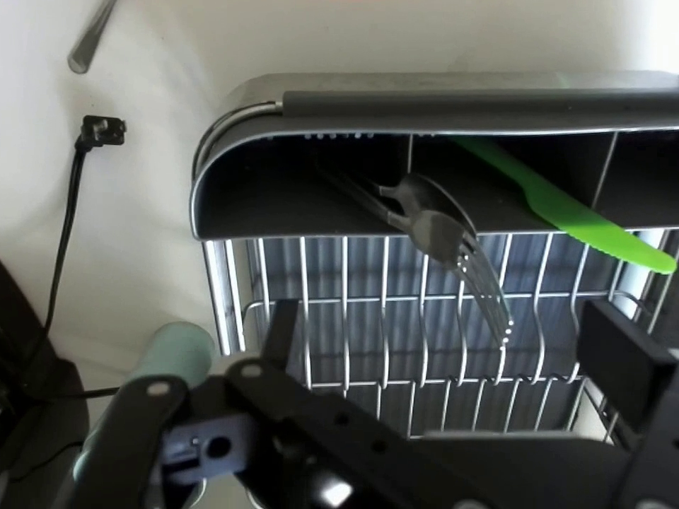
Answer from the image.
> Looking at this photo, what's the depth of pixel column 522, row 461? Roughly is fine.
9 centimeters
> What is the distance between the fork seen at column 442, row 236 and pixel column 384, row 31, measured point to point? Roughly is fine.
19 centimeters
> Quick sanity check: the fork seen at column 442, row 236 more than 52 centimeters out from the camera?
no
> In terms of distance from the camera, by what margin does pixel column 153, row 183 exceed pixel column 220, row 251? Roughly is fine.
9 centimeters
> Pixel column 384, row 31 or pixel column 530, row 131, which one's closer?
pixel column 530, row 131
